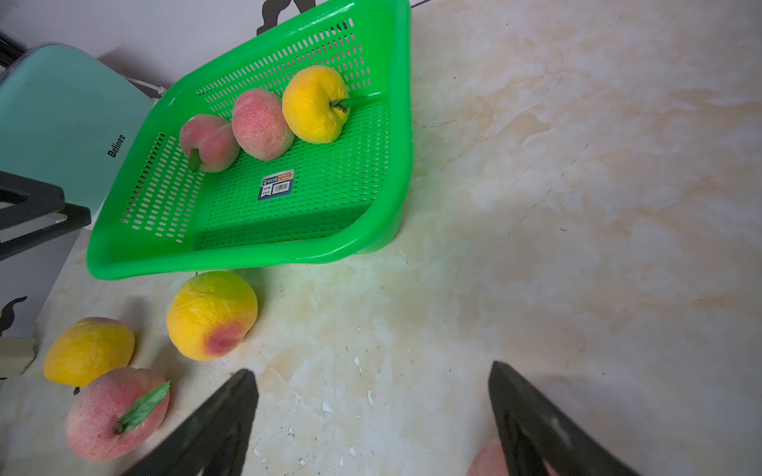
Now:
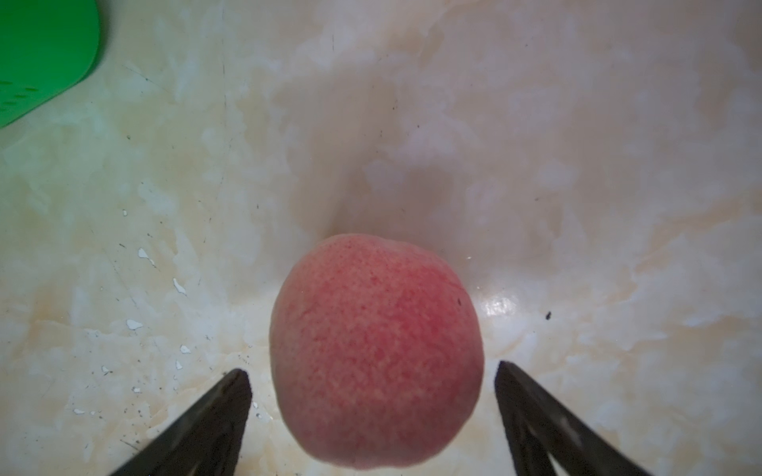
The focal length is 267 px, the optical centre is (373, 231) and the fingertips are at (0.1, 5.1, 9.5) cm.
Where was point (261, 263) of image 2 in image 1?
[438, 415]
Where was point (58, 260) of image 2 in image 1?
[304, 337]
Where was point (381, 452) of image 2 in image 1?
out of view
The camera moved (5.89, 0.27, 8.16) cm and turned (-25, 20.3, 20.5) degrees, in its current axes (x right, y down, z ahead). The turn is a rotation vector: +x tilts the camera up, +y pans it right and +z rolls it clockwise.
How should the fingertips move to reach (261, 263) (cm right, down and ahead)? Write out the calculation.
Same point in image 1: (438, 415)
Lens distortion: small
Without the rotation = (438, 415) rotated by (25, -20.3, -20.5) degrees = (370, 262)
Shift in x = 370 − 261 = 109 px
Pixels from centre = 370 − 373 = -3 px
Depth = (focal length × move right − pixels from centre × move ahead) ÷ shift = (267 × 5.89 − (-3) × 8.16) ÷ 109 = (1572.63 − (-24.48)) ÷ 109 = 1597.11 ÷ 109 = 14.7 cm
Right of the camera = (x − centre x) × depth ÷ focal length = (261 − 373) × 14.7 ÷ 267 = -6.2 cm
Down from the camera = (y − centre y) × depth ÷ focal length = (263 − 231) × 14.7 ÷ 267 = 1.8 cm
Offset = (right, down, depth) − fingertips = (-6.2, 1.8, 14.7) − (0.1, 5.1, 9.5) = (-6.3, -3.3, 5.2) cm
Is that point where the fingertips would close? no
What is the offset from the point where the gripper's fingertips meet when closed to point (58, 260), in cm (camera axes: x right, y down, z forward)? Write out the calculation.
Same point in image 1: (304, 337)
Lens distortion: small
Without the rotation = (304, 337) rotated by (25, -20.3, -20.5) degrees = (227, 258)
Shift in x = 227 − 58 = 169 px
Pixels from centre = 227 − 373 = -146 px
Depth = (focal length × move right − pixels from centre × move ahead) ÷ shift = (267 × 5.89 − (-146) × 8.16) ÷ 169 = (1572.63 − (-1191.36)) ÷ 169 = 2763.99 ÷ 169 = 16.4 cm
Right of the camera = (x − centre x) × depth ÷ focal length = (58 − 373) × 16.4 ÷ 267 = -19.3 cm
Down from the camera = (y − centre y) × depth ÷ focal length = (260 − 231) × 16.4 ÷ 267 = 1.8 cm
Offset = (right, down, depth) − fingertips = (-19.3, 1.8, 16.4) − (0.1, 5.1, 9.5) = (-19.4, -3.3, 6.9) cm
Is that point where the fingertips would close? no
